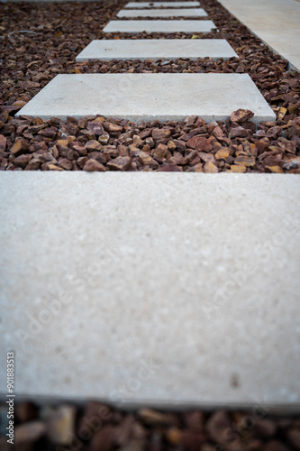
* **how much farther the concrete stepping stone @ (150, 96) is than the spot at (291, 261):** 19.3 inches.
* **camera-nearest of the spot at (100, 135) and the spot at (52, 295):** The spot at (52, 295).
* **the spot at (68, 182) distance from lens:** 34.1 inches.
* **point-to-point distance the spot at (291, 261)–the concrete stepping stone @ (150, 96):** 25.0 inches.
